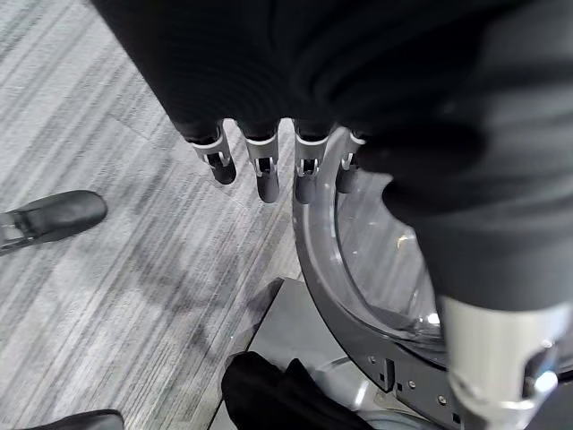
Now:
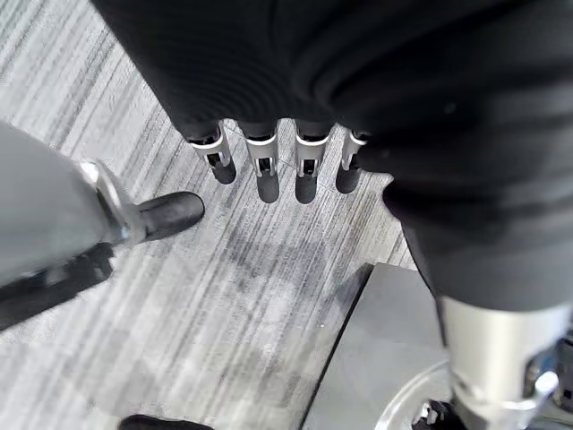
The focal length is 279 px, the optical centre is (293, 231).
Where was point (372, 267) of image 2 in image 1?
[282, 282]
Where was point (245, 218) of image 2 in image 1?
[155, 226]
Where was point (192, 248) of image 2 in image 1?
[90, 253]
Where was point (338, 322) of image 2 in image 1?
[248, 334]
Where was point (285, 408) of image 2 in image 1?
[188, 421]
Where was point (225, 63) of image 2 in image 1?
on the gripper
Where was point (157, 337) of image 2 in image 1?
[41, 348]
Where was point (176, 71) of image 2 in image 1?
on the gripper
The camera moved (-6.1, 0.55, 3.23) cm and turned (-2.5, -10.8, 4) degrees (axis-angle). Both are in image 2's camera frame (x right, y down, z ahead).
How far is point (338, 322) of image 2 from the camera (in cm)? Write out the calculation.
Same point in image 1: (248, 334)
Lens distortion: small
With the camera's turn undone = (248, 334) rotated by (2.5, 10.8, -4) degrees = (308, 320)
Disparity in x = 308 - 338 = -30 px
Pixels from centre = 308 - 293 = 15 px
Depth = (focal length · move right - pixels from centre · move ahead) / disparity = (279 · (-6.1) - 15 · 3.23) / (-30) = (-1701.9 - 48.45) / (-30) = -1750.35 / (-30) = 58.3 cm
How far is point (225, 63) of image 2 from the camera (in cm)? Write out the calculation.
Same point in image 1: it moves with the camera, so can't triangulate
Depth by eye ≈ 6.4 cm
